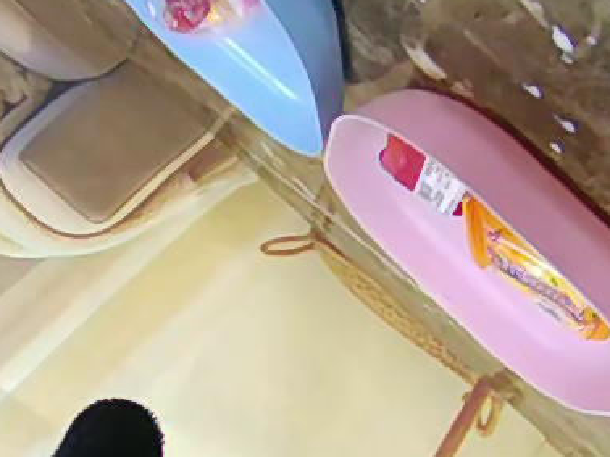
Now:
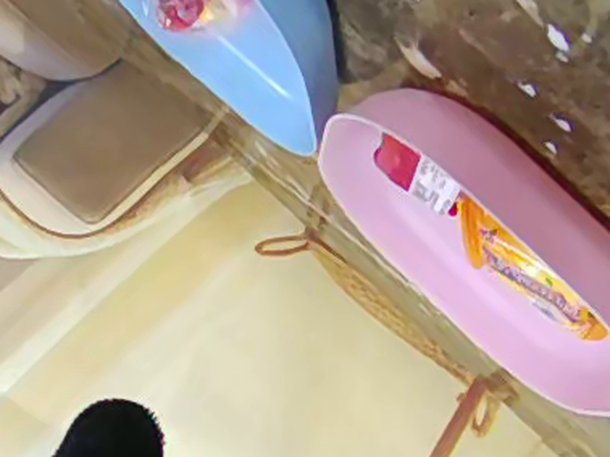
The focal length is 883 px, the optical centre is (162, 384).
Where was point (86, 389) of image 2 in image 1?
[91, 389]
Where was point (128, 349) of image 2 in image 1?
[133, 349]
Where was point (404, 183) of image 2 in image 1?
[409, 183]
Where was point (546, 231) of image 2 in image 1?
[551, 232]
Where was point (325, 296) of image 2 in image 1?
[330, 295]
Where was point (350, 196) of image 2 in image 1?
[356, 196]
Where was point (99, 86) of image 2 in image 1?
[105, 86]
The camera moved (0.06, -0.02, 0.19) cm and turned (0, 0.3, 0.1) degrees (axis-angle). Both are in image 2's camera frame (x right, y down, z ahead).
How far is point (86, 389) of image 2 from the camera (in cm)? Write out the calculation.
Same point in image 1: (91, 389)
Lens distortion: small
Without the rotation = (91, 389) rotated by (0, -0.3, -0.1) degrees = (86, 389)
Parallax in x = 86 - 86 = 0 px, too small to triangulate
Depth: about 59.6 cm
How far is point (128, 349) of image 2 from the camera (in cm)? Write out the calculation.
Same point in image 1: (133, 349)
Lens distortion: small
Without the rotation = (133, 349) rotated by (0, -0.3, -0.1) degrees = (128, 349)
Parallax in x = 128 - 128 = 0 px, too small to triangulate
Depth: about 61.2 cm
